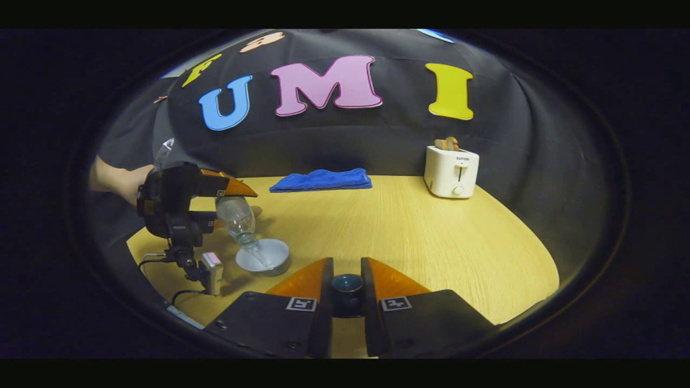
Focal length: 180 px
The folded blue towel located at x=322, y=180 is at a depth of 24.8 inches.
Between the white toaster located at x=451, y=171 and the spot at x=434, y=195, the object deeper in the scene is the spot at x=434, y=195.
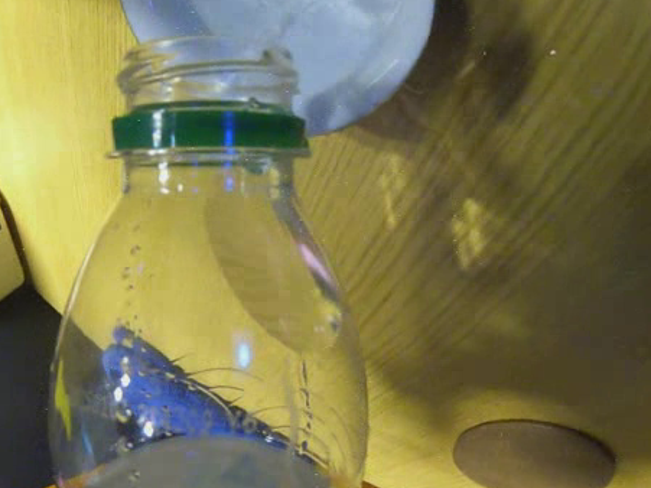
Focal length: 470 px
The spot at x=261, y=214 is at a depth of 3.0 inches.
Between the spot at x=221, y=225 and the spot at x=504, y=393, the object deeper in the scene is the spot at x=504, y=393.
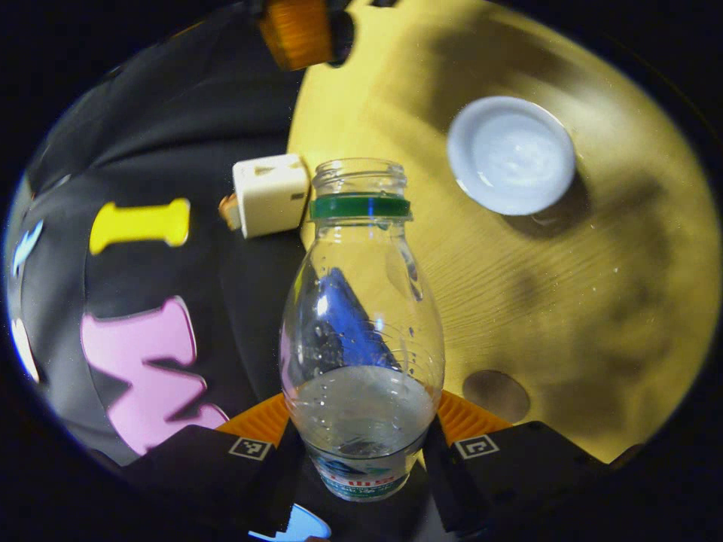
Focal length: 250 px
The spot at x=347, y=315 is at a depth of 2.9 inches.
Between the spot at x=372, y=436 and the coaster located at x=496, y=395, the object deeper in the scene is the coaster located at x=496, y=395.
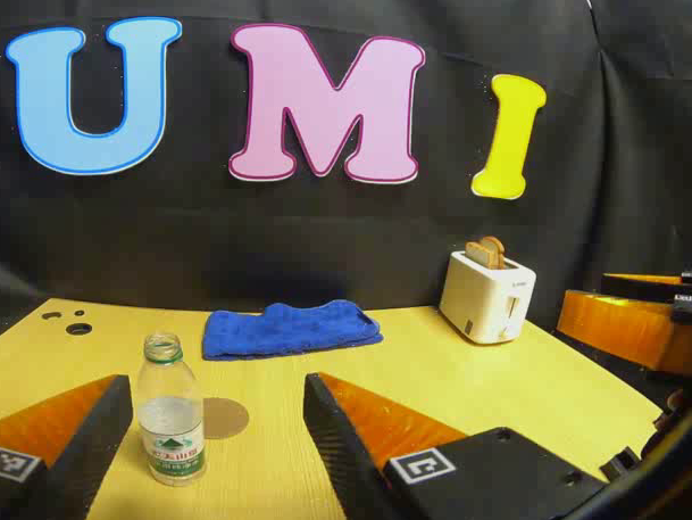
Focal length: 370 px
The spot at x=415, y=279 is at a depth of 31.5 inches.
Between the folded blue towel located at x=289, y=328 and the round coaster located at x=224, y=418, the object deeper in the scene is the folded blue towel.
